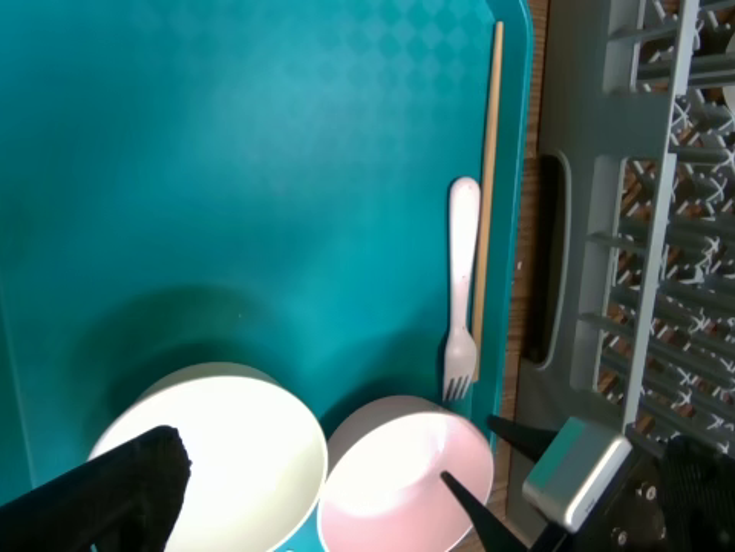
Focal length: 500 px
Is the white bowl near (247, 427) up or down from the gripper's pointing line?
down

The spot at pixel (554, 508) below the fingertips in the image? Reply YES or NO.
YES

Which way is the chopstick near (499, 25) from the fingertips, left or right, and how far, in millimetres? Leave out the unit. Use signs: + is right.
+47

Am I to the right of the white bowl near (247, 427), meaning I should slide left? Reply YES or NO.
YES

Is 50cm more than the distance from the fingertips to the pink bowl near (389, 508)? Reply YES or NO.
YES

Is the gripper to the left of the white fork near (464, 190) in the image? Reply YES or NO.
YES

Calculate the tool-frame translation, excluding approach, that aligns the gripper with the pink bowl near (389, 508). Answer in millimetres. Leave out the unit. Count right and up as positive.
[-24, -236]

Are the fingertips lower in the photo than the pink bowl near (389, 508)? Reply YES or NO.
NO

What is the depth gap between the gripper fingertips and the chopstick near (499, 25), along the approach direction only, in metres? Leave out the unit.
0.270

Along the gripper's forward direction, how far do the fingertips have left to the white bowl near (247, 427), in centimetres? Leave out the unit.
16.0

